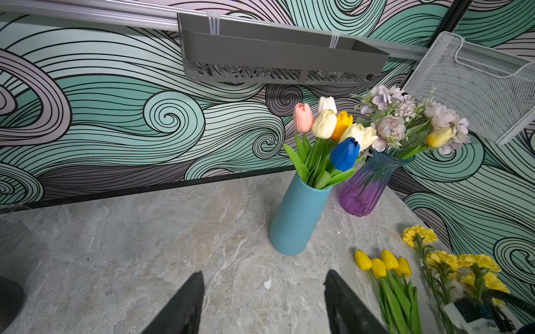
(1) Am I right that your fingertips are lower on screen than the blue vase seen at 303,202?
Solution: Yes.
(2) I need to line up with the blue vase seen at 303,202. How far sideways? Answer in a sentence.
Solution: Taken left-right from the claw, the blue vase seen at 303,202 is located 7.3 cm to the right.
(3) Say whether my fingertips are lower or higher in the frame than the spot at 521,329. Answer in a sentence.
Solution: The fingertips are higher in the frame.
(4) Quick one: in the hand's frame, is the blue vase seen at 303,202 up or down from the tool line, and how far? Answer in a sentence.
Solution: The gripper's vertical error to the blue vase seen at 303,202, expressed in its own frame, is 11.6 cm down.
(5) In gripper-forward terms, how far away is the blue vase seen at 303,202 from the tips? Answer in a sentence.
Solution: The approach depth from the fingertips to the blue vase seen at 303,202 is about 21.9 cm.
